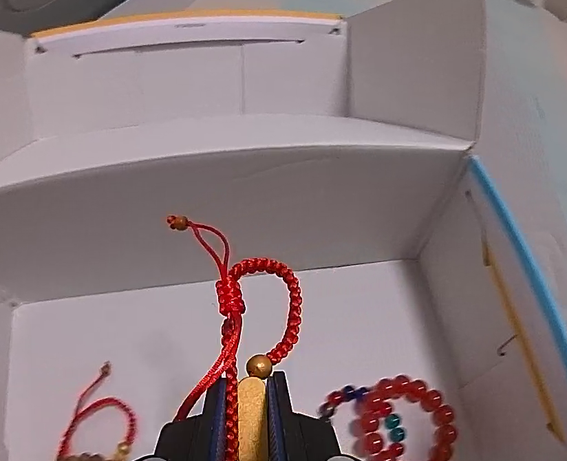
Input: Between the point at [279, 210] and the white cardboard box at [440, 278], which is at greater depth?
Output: the white cardboard box at [440, 278]
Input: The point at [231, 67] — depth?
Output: about 41.9 centimeters
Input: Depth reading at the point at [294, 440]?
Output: about 8.2 centimeters
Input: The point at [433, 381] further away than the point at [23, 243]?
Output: yes
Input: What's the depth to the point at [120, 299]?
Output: about 28.9 centimeters
